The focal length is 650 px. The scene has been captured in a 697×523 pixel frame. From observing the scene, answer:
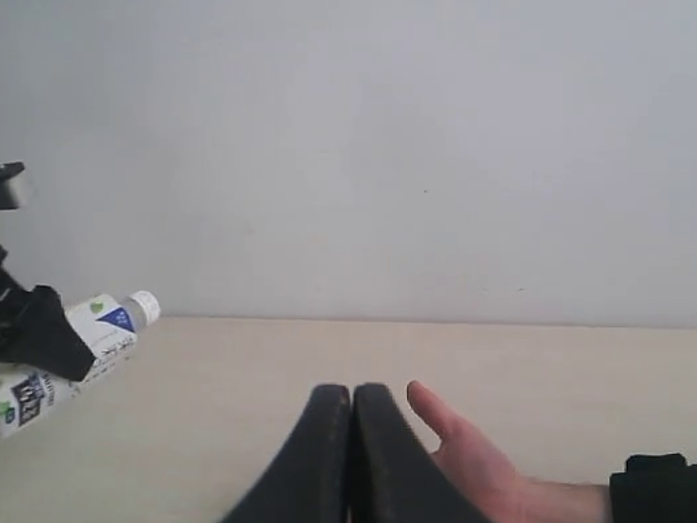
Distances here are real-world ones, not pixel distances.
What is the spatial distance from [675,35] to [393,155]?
28.2 cm

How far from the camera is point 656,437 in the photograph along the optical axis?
1.816 feet

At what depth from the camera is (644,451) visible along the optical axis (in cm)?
53.9

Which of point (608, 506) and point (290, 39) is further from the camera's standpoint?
point (290, 39)

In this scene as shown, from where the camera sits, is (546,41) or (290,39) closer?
(546,41)

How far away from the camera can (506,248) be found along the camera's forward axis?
0.718 meters

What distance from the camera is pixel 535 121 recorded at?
0.643 meters

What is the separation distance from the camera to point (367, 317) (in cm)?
82.0

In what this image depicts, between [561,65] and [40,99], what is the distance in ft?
2.006

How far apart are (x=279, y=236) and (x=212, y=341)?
16.4 cm

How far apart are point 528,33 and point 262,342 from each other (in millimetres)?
463

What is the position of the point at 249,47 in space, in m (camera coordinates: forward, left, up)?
(0.694, 0.105, 0.227)

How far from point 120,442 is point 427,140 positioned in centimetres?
44.2

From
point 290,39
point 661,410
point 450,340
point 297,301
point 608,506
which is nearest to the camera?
point 608,506

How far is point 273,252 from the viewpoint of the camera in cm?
81.7

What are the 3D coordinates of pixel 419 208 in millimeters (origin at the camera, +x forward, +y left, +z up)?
(727, -79, 59)

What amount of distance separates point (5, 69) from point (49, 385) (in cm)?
53.6

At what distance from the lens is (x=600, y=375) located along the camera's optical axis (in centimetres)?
64.2

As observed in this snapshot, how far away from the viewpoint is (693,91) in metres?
0.588

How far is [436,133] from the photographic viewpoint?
67.9 centimetres

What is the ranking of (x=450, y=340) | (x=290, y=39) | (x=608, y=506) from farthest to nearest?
(x=450, y=340), (x=290, y=39), (x=608, y=506)

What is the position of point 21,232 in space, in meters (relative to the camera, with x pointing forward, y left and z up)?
(0.935, 0.462, 0.042)

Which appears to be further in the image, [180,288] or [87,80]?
[180,288]
